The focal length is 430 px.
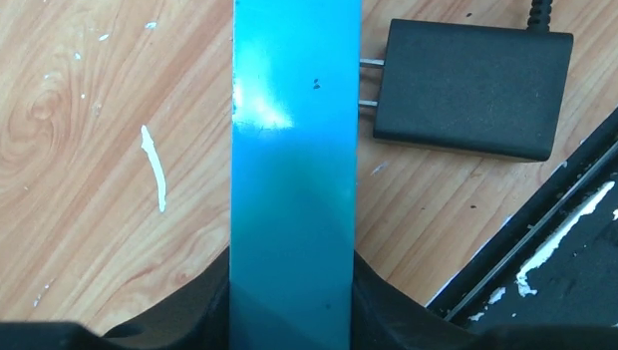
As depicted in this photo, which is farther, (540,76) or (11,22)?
(11,22)

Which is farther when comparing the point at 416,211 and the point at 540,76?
the point at 416,211

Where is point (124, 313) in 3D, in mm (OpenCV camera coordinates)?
(-75, 56, 169)

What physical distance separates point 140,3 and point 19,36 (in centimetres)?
5.8

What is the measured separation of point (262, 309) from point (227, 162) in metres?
0.073

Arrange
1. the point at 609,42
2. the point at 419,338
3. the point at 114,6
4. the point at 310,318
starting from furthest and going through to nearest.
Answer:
1. the point at 114,6
2. the point at 609,42
3. the point at 310,318
4. the point at 419,338

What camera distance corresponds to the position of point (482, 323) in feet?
0.474

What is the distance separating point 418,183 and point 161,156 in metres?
0.097

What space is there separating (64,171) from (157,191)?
0.044 metres

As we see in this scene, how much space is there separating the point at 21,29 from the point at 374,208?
0.163 m

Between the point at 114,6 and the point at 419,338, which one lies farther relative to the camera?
the point at 114,6

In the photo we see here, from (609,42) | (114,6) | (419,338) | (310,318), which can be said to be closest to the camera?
(419,338)

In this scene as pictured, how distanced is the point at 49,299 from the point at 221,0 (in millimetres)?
142

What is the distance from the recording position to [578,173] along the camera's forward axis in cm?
14.0

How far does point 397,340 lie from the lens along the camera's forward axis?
0.066m

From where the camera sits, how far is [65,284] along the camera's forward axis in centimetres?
17.5

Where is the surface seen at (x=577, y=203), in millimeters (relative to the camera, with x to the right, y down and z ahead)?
(86, 9, 140)

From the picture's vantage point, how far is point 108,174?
17.1 centimetres

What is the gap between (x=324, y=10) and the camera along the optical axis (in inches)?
4.10

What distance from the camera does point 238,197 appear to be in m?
0.103

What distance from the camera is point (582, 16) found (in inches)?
5.47

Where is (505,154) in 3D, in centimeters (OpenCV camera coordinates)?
(5.4, -0.6, 12.1)

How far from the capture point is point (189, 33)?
164mm
